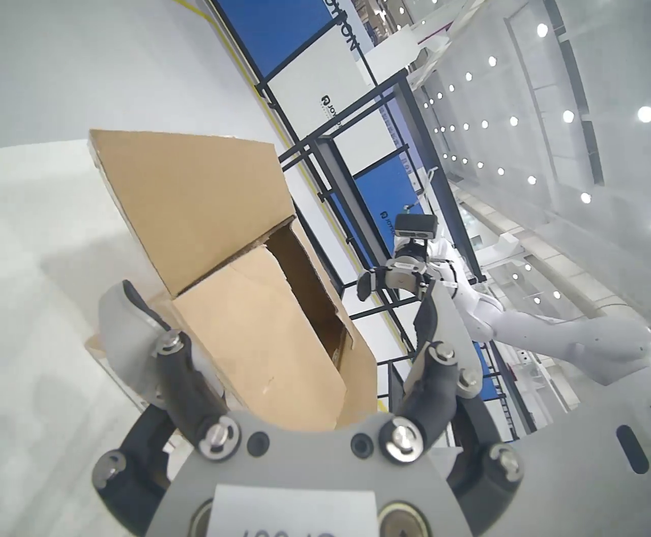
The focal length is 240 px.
What's the distance from my viewpoint to pixel [576, 239], in metres? Leave out the unit. -> 4.03
How far off is pixel [405, 337] from whoever took this picture, in metres? Leave out the unit. -> 3.80
what depth is pixel [196, 79] at
Measure in metres. Leave out the unit. -> 1.79
Has pixel [176, 56] got more than 0.7 metres of space between it and the camera? -> yes
how far away is pixel [300, 184] from the camera in this shot
Measure in metres. Leave out the unit. -> 2.83
